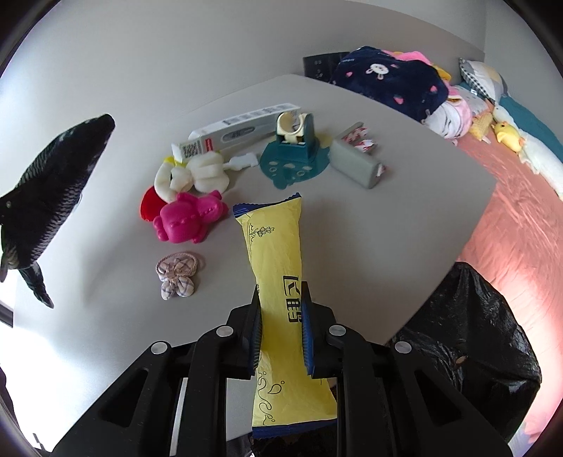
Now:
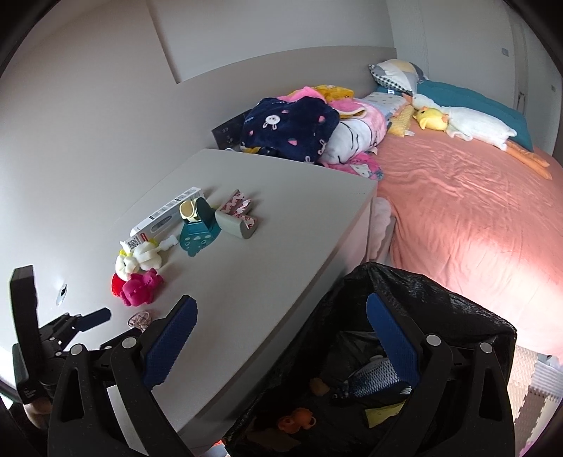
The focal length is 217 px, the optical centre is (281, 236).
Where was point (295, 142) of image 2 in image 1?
[400, 101]
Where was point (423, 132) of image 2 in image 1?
[498, 145]
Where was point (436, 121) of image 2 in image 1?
[513, 140]
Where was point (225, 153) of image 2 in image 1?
[321, 84]
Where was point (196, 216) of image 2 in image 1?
[300, 136]
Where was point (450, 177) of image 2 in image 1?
[515, 201]
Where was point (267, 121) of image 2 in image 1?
[373, 69]
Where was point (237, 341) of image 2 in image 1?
hidden
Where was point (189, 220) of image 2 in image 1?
[285, 139]
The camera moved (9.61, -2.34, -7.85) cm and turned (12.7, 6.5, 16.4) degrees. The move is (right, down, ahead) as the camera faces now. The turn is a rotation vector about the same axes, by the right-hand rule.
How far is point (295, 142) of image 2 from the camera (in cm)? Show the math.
Match in image 1: (400, 101)
Lens distortion: too large to triangulate
Estimated depth ≈ 49.8 cm
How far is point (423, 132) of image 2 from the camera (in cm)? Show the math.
Match in image 1: (498, 145)
Lens distortion: too large to triangulate
Estimated depth ≈ 90.1 cm
